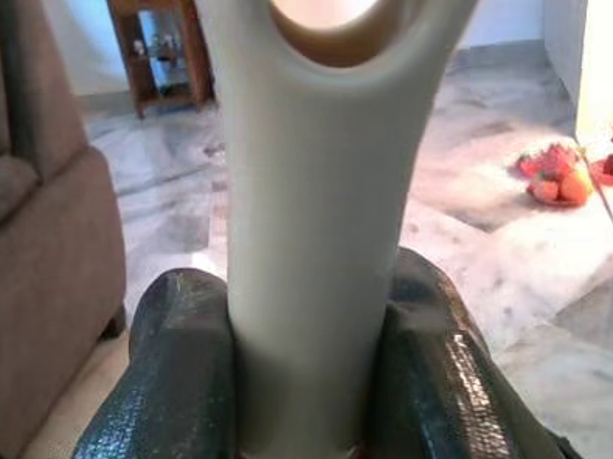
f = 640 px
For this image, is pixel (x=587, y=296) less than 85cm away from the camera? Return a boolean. false
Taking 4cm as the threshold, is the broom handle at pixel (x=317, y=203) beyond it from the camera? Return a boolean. true
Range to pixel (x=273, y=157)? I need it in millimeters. 65mm
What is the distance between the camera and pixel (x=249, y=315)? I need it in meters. 0.077m
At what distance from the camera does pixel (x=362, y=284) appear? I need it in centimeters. 7.5cm
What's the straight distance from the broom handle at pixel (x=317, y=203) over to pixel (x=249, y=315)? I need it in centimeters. 1.8cm
